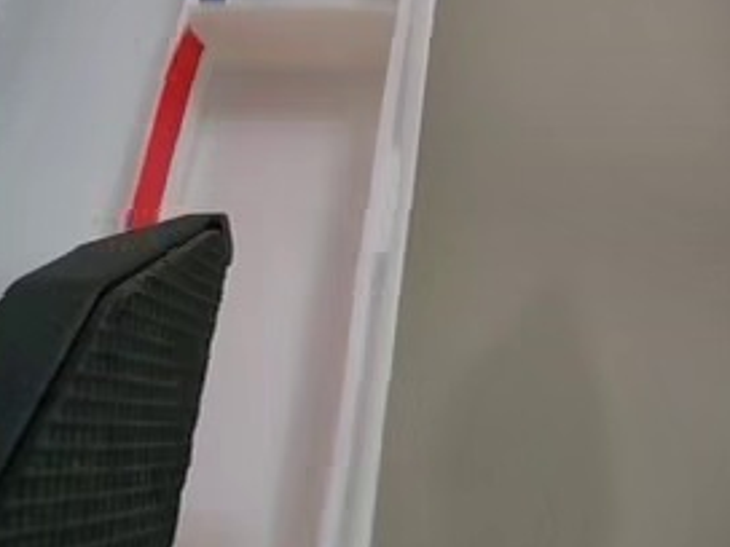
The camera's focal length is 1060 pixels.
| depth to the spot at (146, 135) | 17.5 centimeters |
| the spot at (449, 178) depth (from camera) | 17.6 centimeters |
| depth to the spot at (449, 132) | 18.0 centimeters |
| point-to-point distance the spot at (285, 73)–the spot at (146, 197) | 3.4 centimeters |
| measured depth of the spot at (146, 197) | 17.5 centimeters |
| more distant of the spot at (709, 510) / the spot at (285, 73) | The spot at (285, 73) |
